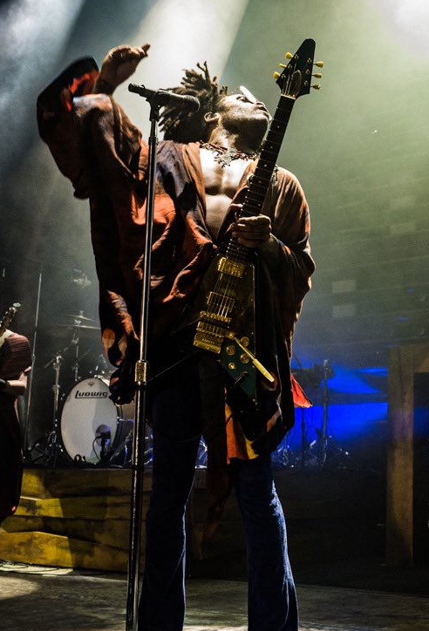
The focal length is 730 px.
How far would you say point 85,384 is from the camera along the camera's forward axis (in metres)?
6.19

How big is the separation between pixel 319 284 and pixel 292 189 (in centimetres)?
567

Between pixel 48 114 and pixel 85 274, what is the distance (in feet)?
17.3

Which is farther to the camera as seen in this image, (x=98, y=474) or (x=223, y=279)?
(x=98, y=474)

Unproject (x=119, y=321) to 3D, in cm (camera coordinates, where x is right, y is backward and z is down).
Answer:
(-25, -193, 2)

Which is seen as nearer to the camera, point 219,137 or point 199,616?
point 219,137

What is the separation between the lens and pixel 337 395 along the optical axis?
8044 millimetres

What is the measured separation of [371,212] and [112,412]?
11.0 feet

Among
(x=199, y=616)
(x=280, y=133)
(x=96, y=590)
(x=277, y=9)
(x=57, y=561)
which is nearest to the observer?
(x=280, y=133)

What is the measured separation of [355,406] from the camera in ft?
27.0

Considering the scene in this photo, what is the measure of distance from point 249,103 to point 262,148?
376 mm

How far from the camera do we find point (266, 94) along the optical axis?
6.79m

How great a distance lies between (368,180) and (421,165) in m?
0.57

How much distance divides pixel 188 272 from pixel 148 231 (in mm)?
164

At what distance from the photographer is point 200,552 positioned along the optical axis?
165 inches

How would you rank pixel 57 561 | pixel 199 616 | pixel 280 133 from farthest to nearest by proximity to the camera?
pixel 57 561
pixel 199 616
pixel 280 133

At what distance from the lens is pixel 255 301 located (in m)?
1.84

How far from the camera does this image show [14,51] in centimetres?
560

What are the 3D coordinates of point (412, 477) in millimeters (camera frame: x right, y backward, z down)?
(1265, -4630, 1031)

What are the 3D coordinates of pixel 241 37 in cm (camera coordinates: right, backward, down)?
(24, -640, -243)

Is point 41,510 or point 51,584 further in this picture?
point 41,510

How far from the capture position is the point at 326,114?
24.4ft

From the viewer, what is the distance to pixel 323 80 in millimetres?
7012
